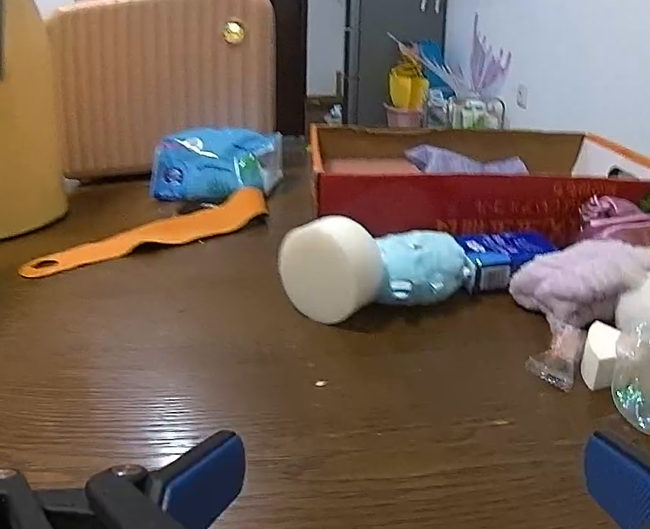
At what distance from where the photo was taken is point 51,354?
313mm

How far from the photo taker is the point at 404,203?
0.405m

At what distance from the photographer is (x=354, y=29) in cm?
302.1

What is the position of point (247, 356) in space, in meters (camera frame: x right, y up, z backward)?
(-0.043, -0.050, -0.310)

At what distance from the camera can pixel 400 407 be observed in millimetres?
263

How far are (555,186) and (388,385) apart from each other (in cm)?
22.3

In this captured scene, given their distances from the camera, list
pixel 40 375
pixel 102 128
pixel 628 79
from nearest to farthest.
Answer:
pixel 40 375, pixel 102 128, pixel 628 79

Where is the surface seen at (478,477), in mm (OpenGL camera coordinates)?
(61, -87, -215)

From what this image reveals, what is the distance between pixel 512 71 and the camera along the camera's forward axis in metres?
2.092

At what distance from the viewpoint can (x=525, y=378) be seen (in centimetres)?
28.0

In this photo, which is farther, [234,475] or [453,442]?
[453,442]

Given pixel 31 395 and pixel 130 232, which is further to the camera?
pixel 130 232

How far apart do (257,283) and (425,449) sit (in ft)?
0.650

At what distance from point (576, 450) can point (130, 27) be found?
2.097 ft

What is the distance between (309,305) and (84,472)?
6.60 inches

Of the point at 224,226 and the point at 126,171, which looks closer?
the point at 224,226

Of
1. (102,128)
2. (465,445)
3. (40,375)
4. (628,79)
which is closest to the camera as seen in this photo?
(465,445)

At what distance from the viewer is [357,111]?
125.93 inches

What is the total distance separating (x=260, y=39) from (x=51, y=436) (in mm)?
531

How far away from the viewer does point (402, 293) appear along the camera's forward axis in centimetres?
33.3

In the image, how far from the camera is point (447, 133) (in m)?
0.604

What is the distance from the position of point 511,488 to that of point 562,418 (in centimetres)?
5.6

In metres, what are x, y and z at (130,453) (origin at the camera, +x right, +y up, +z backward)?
(-0.089, -0.082, -0.235)
